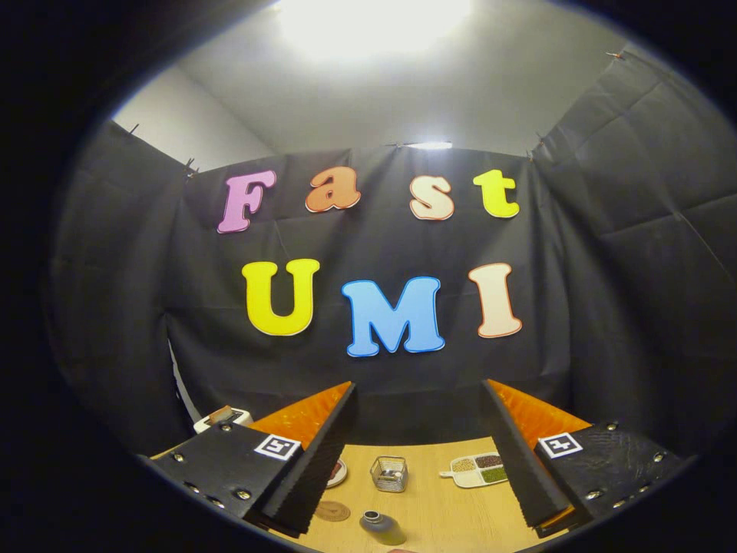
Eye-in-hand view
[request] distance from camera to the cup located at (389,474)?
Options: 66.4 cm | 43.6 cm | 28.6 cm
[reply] 43.6 cm
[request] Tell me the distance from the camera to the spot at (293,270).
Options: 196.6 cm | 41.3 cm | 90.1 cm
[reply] 90.1 cm
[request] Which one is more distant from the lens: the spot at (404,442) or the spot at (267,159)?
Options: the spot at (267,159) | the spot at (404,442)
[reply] the spot at (267,159)
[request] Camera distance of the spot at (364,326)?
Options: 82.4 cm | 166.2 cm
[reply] 82.4 cm
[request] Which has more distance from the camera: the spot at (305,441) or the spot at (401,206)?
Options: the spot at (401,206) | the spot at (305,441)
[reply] the spot at (401,206)
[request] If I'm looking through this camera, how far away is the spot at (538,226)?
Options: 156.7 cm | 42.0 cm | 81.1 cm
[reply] 81.1 cm
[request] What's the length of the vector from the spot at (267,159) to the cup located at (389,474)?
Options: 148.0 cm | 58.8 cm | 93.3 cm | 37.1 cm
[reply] 148.0 cm
